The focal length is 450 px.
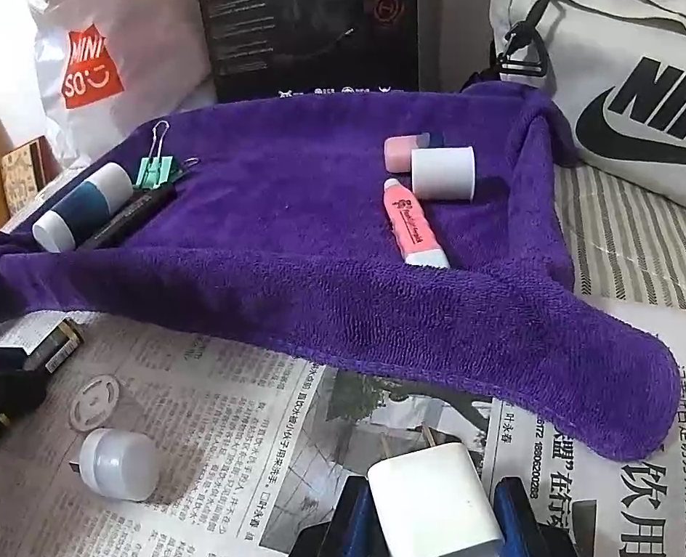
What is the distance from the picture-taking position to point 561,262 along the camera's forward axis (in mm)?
132

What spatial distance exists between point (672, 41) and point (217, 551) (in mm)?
315

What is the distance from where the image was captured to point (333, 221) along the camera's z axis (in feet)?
0.753

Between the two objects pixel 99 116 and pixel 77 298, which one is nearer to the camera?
pixel 77 298

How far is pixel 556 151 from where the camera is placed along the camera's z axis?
0.259m

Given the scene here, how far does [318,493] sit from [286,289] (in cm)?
6.7

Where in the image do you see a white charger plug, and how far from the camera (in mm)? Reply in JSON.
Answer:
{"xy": [433, 518], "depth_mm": 89}

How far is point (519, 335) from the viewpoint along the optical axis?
0.394ft

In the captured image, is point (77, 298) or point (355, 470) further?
point (77, 298)

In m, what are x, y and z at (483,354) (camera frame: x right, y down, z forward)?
(0.042, 0.022, 0.129)

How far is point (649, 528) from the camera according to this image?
0.292 feet

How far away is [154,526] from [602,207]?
0.865 ft

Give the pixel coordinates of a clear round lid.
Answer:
[97, 400]

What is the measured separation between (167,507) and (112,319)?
118 mm

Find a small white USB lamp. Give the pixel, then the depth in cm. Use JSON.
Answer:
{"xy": [119, 464], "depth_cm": 12.1}

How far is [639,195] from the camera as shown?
233 mm

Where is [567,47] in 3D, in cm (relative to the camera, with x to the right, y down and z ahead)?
(12.3, -14.9, 22.3)

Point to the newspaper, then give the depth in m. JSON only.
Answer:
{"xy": [250, 478], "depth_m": 0.129}

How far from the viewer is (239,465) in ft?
0.441

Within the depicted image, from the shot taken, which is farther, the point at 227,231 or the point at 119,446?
the point at 227,231

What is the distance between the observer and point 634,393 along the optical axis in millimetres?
103
